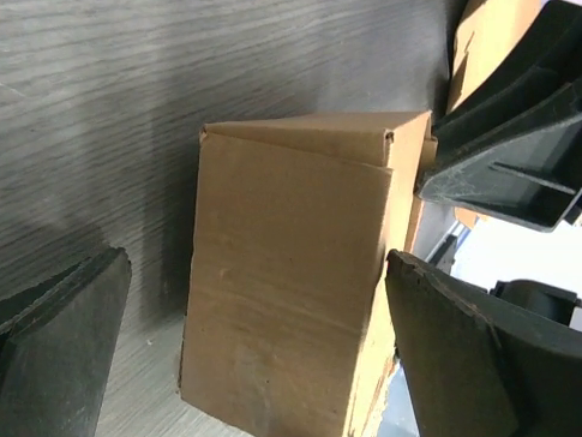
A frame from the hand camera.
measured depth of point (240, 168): 5.7 inches.
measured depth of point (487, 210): 9.3 inches.
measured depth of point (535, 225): 9.5 inches.
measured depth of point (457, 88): 16.2 inches.
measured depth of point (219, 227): 6.0 inches.
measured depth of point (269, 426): 6.3 inches.
